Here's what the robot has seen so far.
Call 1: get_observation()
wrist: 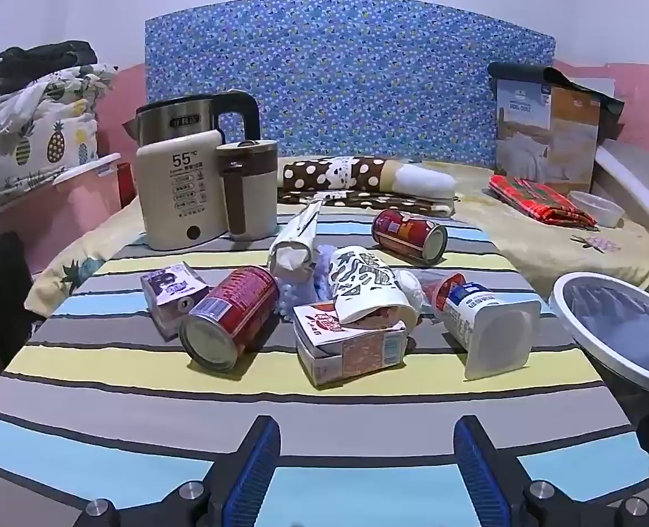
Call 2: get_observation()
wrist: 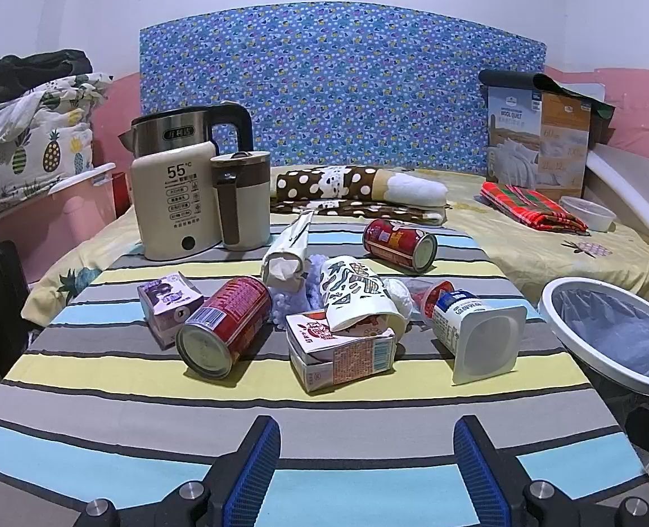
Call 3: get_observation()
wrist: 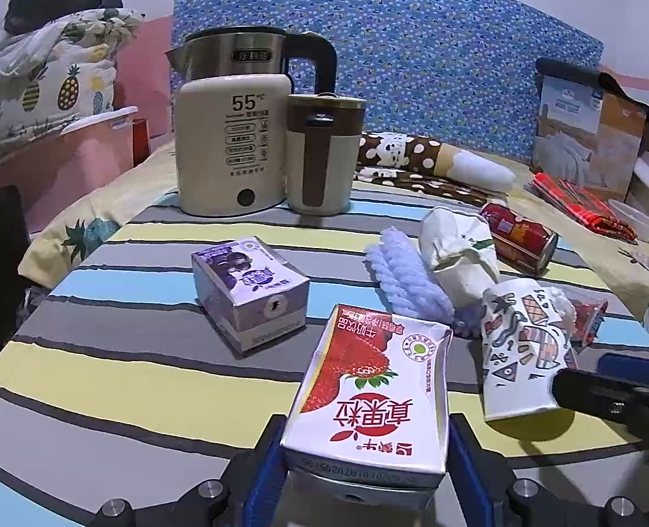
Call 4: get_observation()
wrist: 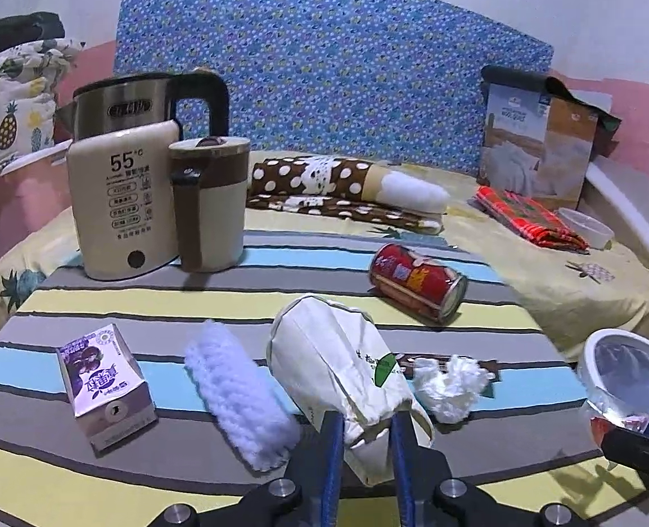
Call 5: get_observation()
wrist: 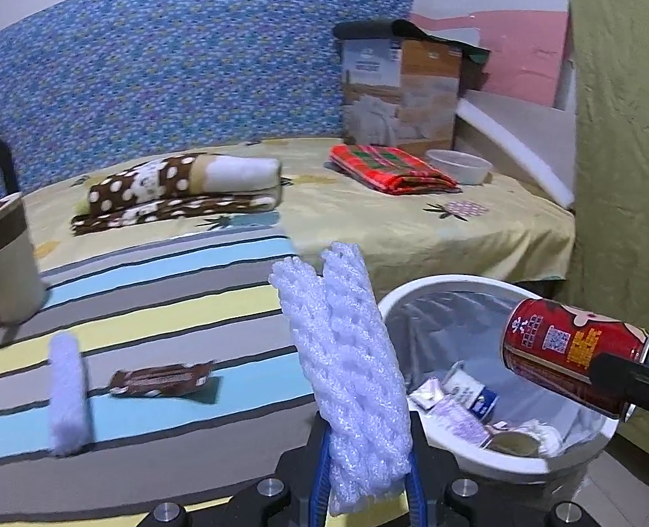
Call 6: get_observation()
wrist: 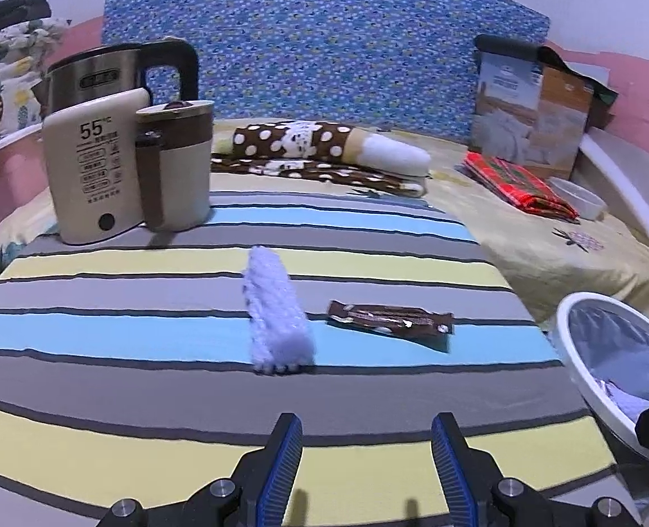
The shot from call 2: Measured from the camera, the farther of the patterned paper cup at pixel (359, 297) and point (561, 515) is the patterned paper cup at pixel (359, 297).
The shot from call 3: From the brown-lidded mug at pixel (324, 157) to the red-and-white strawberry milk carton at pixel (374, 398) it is 0.261 m.
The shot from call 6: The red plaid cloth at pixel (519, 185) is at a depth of 0.857 m.
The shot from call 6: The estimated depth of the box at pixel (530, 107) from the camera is 0.984 m.
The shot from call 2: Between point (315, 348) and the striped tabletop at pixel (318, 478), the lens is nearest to the striped tabletop at pixel (318, 478).
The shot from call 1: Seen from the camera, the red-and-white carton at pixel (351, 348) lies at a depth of 0.224 m.
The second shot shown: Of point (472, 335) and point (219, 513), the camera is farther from point (472, 335).
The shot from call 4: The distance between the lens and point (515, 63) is 1.245 m.
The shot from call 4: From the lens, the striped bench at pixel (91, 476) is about 0.139 m away.
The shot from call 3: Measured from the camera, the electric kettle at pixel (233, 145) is 0.346 m away.
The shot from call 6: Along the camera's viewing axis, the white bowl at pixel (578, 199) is 0.913 m out.
